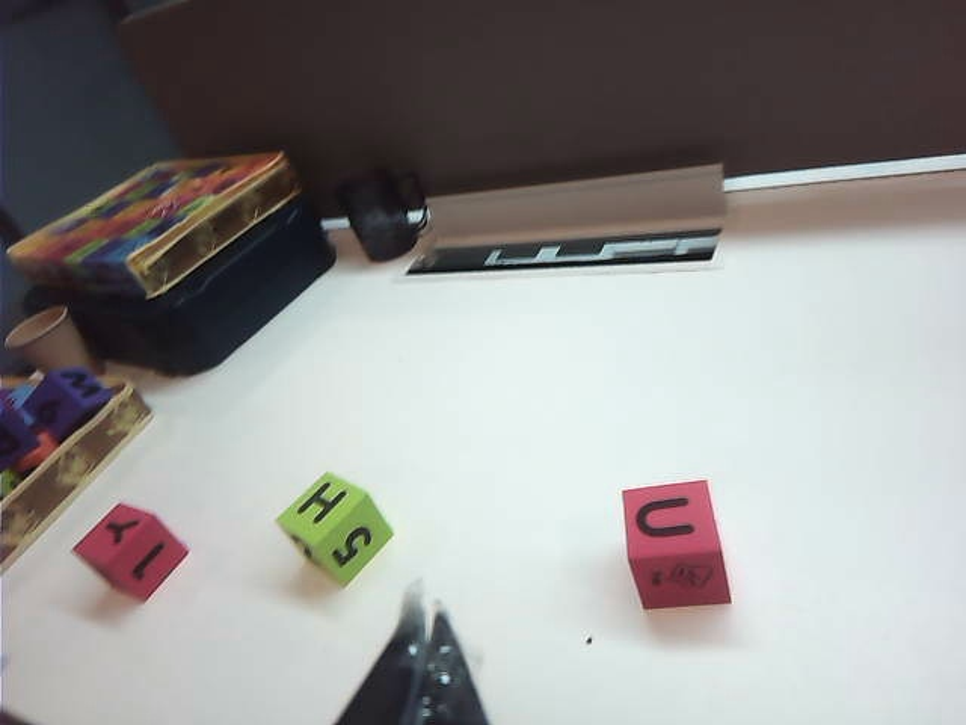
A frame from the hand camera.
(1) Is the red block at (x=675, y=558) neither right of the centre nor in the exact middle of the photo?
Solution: no
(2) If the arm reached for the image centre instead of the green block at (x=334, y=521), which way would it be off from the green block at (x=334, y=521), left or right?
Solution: right
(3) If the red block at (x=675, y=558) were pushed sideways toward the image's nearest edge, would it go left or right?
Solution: right
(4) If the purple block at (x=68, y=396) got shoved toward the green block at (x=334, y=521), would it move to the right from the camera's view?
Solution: yes
